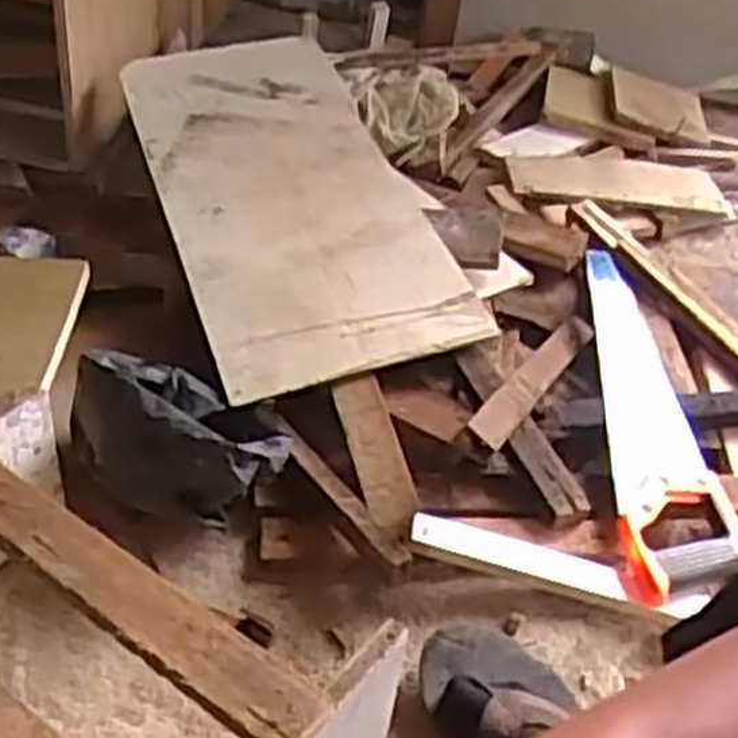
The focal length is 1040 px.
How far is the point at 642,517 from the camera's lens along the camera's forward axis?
0.922 m

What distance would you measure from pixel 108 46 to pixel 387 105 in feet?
1.177

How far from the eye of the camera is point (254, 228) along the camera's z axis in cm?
109.5

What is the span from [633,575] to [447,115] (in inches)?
28.34

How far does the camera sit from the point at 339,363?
3.236 feet

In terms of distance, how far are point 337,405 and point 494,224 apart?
0.328 m

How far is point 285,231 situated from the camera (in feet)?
3.594

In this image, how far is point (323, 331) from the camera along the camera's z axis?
3.347 feet

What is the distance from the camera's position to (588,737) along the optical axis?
0.323 m

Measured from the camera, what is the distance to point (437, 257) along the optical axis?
42.99 inches

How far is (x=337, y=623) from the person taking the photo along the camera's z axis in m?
0.848

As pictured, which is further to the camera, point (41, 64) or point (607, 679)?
point (41, 64)

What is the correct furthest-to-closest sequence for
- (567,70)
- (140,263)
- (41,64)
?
(567,70) → (41,64) → (140,263)

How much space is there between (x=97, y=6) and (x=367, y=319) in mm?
589

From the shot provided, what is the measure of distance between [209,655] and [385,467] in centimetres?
34.1

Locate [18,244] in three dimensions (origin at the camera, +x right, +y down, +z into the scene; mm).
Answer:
(-388, -137, 1129)

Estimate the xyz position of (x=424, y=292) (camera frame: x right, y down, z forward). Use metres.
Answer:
(0.055, -0.077, 1.048)

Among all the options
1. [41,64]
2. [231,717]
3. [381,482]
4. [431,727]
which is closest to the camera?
[231,717]

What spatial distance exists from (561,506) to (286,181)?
476mm

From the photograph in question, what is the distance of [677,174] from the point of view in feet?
4.706

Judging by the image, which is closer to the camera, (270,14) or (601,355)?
(601,355)

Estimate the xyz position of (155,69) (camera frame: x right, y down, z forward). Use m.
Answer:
(-0.259, -0.364, 1.246)
